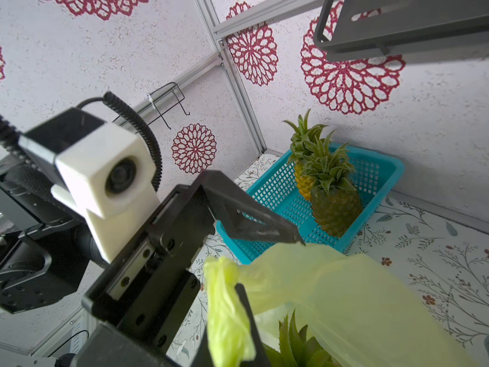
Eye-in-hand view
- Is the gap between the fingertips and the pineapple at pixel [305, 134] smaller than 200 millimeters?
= no
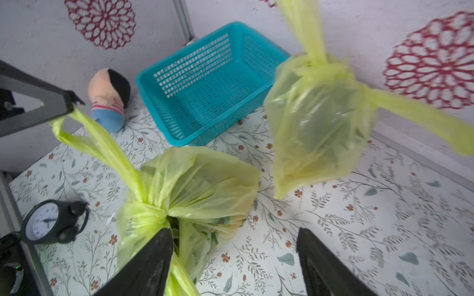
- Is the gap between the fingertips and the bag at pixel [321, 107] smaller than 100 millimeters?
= no
